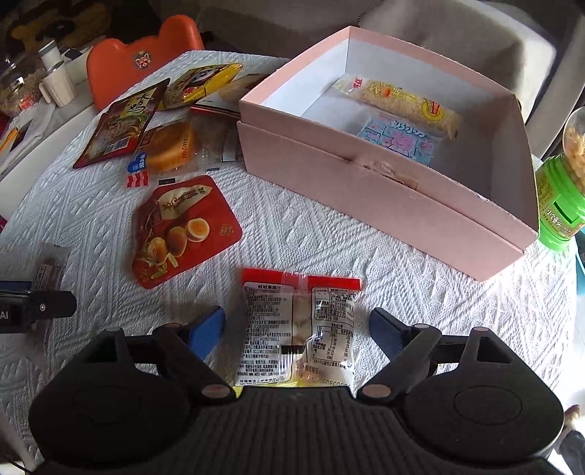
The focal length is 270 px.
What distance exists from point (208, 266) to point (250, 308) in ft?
0.155

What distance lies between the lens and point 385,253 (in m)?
0.178

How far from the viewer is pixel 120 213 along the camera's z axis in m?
0.194

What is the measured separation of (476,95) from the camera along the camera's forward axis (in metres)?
0.208

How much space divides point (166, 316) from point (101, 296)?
0.202 ft

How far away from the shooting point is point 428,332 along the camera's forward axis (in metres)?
0.086

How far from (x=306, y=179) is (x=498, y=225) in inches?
4.98

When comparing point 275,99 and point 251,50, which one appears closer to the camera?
point 275,99

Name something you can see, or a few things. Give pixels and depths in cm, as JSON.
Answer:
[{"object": "long yellow snack bar", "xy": [398, 102], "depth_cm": 22.5}, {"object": "big pink cardboard box", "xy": [384, 204], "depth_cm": 16.2}, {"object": "pink pig", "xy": [398, 140], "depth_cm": 20.9}]

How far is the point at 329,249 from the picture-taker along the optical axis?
17.9cm

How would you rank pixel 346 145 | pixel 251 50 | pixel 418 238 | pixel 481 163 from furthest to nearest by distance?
pixel 251 50
pixel 481 163
pixel 418 238
pixel 346 145

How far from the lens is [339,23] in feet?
1.900

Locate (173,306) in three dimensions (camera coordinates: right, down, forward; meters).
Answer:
(-0.079, 0.039, 0.161)

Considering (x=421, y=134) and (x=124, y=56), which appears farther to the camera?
(x=124, y=56)

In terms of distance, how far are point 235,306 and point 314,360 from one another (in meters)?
0.059

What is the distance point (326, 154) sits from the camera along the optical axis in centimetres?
15.2

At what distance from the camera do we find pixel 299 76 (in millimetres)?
195

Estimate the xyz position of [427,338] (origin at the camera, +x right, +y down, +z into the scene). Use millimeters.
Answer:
(45, 31, 82)
